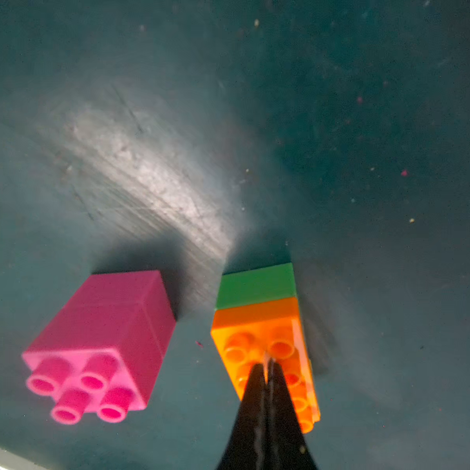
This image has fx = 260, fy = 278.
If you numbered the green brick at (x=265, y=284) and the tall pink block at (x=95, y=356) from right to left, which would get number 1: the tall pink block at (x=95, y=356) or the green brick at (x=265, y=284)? the green brick
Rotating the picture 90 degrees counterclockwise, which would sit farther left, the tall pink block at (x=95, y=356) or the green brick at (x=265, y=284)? the green brick
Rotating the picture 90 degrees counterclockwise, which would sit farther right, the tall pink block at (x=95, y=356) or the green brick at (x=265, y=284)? the tall pink block
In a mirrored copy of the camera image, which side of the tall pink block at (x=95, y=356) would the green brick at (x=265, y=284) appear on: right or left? left
